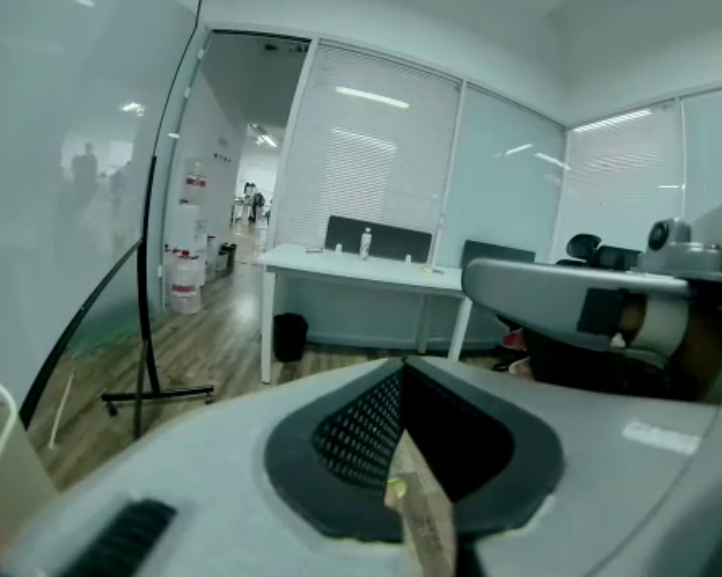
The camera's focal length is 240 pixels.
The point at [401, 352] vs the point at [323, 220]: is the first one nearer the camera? no
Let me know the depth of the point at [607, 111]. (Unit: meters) 1.2 m
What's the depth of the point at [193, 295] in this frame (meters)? 2.0 m
